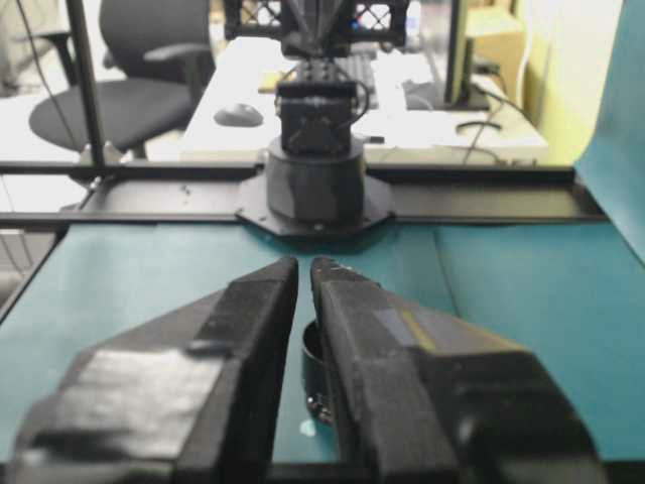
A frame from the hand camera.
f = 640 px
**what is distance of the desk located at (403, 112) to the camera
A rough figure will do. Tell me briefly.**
The depth is 142 cm.

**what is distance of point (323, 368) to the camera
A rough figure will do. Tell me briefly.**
The depth is 48 cm.

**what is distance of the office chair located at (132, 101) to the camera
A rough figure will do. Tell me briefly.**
The depth is 211 cm.

